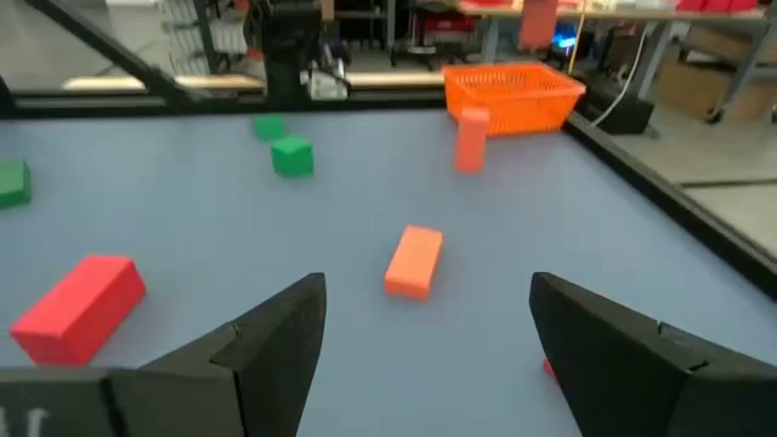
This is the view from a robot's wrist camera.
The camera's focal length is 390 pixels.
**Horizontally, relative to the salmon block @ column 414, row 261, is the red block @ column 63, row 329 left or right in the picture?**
Left

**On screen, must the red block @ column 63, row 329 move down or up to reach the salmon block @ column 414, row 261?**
Up

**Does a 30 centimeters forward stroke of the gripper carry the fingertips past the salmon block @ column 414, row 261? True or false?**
True

